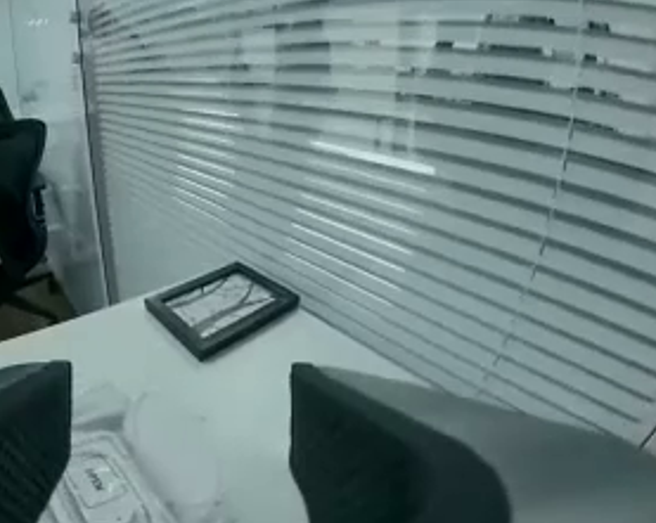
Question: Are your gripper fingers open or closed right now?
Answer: My gripper is open, with a wide gap between its two dark fingers.

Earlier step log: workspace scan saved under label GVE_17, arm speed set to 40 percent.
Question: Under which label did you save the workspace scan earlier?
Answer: I saved the workspace scan under the label GVE_17.

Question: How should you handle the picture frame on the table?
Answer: Grip it gently by one edge of its border and avoid pressing on the picture area in the middle.

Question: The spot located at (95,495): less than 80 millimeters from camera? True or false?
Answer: False.

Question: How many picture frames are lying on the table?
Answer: There is one picture frame on the table.

